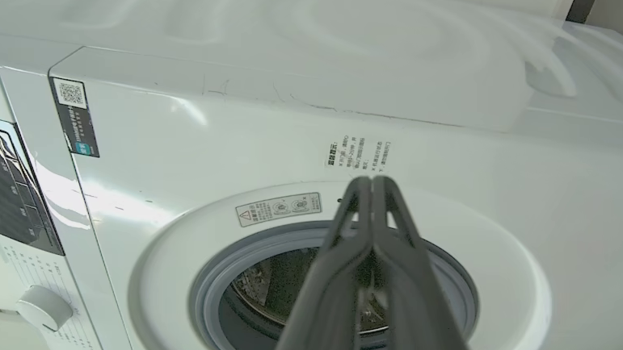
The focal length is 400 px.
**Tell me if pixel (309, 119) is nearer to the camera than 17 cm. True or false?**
false

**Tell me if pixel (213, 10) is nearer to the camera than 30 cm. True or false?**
false

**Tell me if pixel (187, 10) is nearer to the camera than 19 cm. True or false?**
false

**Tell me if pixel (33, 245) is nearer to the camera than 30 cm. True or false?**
false

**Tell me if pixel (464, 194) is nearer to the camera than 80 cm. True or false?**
true

